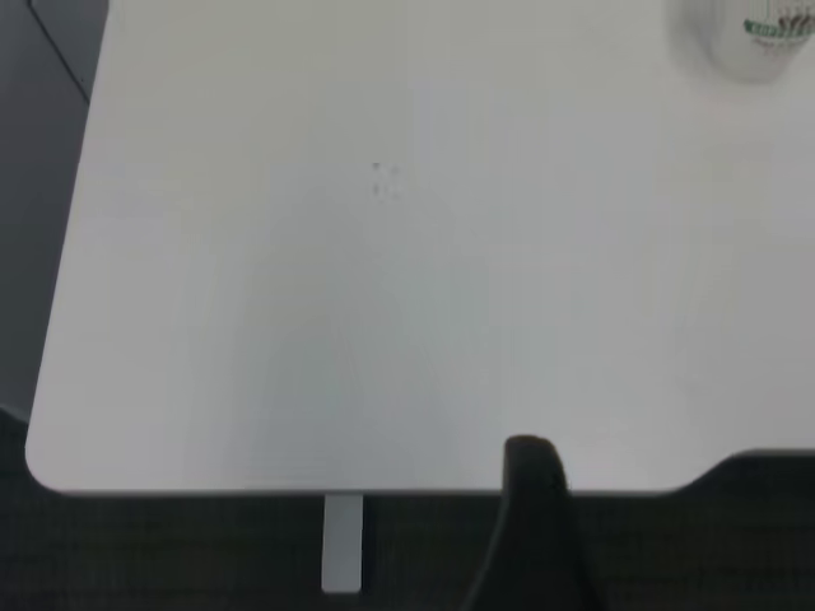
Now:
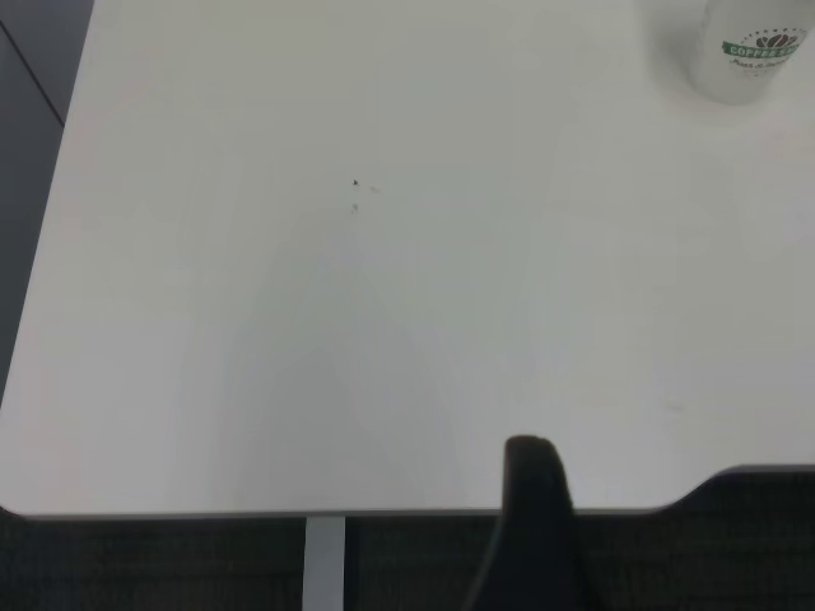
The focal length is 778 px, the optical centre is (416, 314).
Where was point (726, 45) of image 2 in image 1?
[748, 23]
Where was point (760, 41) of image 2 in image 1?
[783, 20]
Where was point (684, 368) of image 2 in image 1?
[699, 352]
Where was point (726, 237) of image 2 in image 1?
[744, 221]
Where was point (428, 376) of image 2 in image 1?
[445, 358]
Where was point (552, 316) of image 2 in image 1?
[568, 299]
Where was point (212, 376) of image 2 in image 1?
[234, 356]
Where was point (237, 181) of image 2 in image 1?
[258, 163]
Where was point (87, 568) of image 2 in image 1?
[112, 533]
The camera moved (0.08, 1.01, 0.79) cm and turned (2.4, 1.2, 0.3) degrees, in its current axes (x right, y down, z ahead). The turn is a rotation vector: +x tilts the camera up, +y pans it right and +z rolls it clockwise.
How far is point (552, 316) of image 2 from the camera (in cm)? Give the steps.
In image 1: (568, 299)
Lens distortion: small
Without the rotation = (568, 299) rotated by (-2.4, -1.2, -0.3) degrees = (551, 331)
Disparity in y = 331 - 316 = 15 px
Pixels from centre = 331 - 314 = 17 px
Depth = (focal length × move down - pixels from centre × move ahead) / disparity = (778 × 1.01 - 17 × 0.79) / 15 = (785.78 - 13.43) / 15 = 772.35 / 15 = 51.5 cm
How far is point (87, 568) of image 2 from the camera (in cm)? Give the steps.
In image 1: (112, 533)
Lens distortion: small
Without the rotation = (112, 533) rotated by (-2.4, -1.2, -0.3) degrees = (90, 572)
Disparity in y = 572 - 568 = 4 px, too small to triangulate
Estimated depth ≈ 124.5 cm
